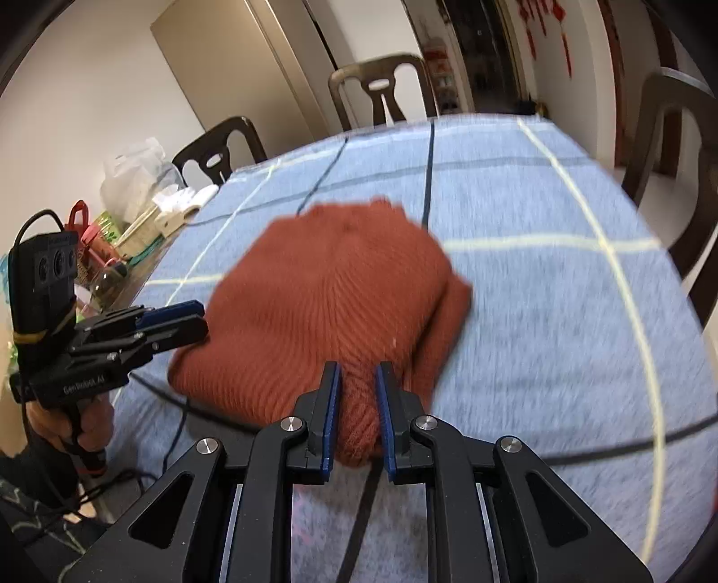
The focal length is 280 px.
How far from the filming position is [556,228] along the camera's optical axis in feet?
0.579

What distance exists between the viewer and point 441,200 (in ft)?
0.820

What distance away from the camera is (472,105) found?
93.40 inches

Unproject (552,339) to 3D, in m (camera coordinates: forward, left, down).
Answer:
(0.128, -0.112, 0.022)

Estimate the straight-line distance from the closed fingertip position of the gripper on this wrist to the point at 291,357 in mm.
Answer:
40

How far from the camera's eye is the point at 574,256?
6.09 inches

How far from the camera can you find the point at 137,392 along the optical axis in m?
0.225

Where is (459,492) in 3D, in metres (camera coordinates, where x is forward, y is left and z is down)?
(0.051, -0.024, 0.045)

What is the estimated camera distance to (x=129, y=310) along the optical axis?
0.607ft

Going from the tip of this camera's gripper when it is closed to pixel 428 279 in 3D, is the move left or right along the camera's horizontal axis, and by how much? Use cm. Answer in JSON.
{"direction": "right", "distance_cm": 4.0}

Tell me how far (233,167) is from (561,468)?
1176 millimetres

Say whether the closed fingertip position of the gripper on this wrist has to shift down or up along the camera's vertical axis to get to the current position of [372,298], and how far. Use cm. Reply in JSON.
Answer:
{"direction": "up", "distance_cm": 3.9}

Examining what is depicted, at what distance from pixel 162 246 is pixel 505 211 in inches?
28.30

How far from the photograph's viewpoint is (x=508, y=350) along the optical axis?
0.137 meters

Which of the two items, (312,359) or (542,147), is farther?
(542,147)

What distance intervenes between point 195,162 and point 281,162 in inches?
23.23

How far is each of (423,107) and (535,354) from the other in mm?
1164

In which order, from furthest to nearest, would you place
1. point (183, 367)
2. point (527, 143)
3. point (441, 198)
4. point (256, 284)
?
point (527, 143)
point (441, 198)
point (256, 284)
point (183, 367)

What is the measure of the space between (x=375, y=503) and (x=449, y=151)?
1.282 feet

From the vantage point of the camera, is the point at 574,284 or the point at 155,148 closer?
the point at 574,284

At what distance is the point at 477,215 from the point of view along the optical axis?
21.8 cm

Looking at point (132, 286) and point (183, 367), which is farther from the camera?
point (132, 286)

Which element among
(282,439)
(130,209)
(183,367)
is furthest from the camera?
(130,209)

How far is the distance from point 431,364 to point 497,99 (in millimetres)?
4088

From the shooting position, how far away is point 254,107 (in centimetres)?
93.9

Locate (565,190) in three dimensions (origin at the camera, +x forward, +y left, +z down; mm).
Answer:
(201, -209, -111)

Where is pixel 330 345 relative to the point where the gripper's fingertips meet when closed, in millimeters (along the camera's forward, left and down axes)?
(10, 14, -14)
